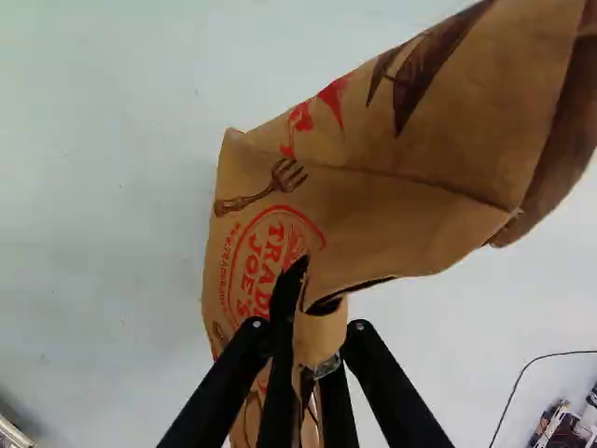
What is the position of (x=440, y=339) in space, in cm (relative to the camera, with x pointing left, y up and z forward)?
(-54.9, -43.9, 90.8)

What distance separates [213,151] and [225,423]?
1.497ft

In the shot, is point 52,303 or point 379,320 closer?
point 52,303

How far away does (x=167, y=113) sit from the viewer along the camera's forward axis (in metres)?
0.405

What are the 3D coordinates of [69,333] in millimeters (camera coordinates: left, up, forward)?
(457, -195, 414)

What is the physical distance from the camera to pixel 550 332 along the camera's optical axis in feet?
4.833

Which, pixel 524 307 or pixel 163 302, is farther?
pixel 524 307

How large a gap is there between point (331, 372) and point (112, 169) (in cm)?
49.3

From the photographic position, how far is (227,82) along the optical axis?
431 mm

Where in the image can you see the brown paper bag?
(373,206)

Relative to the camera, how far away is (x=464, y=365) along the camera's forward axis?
1041 millimetres

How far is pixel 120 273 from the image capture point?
1.409 feet

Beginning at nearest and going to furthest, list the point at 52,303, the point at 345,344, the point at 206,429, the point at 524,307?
the point at 206,429 < the point at 345,344 < the point at 52,303 < the point at 524,307

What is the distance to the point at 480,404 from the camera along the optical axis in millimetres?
1241

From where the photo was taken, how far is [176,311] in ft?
1.589

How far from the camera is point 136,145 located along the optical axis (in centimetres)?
39.7

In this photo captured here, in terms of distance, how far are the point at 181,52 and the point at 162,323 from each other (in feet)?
1.747

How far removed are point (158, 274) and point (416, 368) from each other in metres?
0.971

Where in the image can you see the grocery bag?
[392,219]
